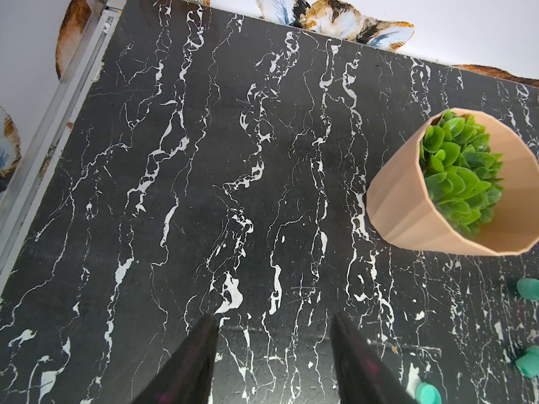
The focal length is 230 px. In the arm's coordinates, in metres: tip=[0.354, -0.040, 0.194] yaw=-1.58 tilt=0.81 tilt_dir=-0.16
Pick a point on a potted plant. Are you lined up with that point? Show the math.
Potted plant: at (419, 222)
Spot straight below the gripper: (252, 295)
Error right in the picture ≈ 0.146 m
Error up in the picture ≈ 0.063 m
Picture right, in the arm's axes = (cos(yaw), sin(yaw)) = (cos(-1.58), sin(-1.58)) = (-0.009, -1.000)
Picture up, in the arm's axes = (-sin(yaw), cos(yaw)) = (1.000, -0.009)
Move = error right × picture right + error up × picture up = 0.146 × (-0.009, -1.000) + 0.063 × (1.000, -0.009) = (0.062, -0.147) m
Goal = tip + move = (0.354, -0.040) + (0.062, -0.147) = (0.416, -0.187) m
Length of the move = √(0.062² + (-0.147)²) = 0.160 m
Lined up (within 0.02 m)? 0.160 ≥ 0.02, so no
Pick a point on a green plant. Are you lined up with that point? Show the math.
Green plant: at (460, 166)
Spot straight below the gripper: (252, 295)
Error right in the picture ≈ 0.172 m
Error up in the picture ≈ 0.106 m
Picture right, in the arm's axes = (cos(yaw), sin(yaw)) = (cos(-1.58), sin(-1.58)) = (-0.009, -1.000)
Picture up, in the arm's axes = (-sin(yaw), cos(yaw)) = (1.000, -0.009)
Move = error right × picture right + error up × picture up = 0.172 × (-0.009, -1.000) + 0.106 × (1.000, -0.009) = (0.104, -0.173) m
Goal = tip + move = (0.354, -0.040) + (0.104, -0.173) = (0.458, -0.213) m
Length of the move = √(0.104² + (-0.173)²) = 0.202 m
Lined up (within 0.02 m)? 0.202 ≥ 0.02, so no
